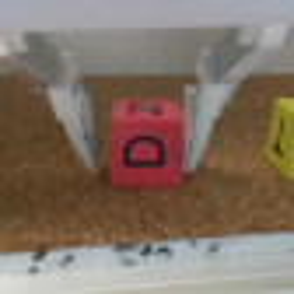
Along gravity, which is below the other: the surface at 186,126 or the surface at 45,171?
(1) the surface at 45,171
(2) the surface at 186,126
(1)
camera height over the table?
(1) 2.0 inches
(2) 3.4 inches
(2)
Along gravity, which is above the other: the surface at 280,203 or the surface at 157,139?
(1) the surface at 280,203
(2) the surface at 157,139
(2)
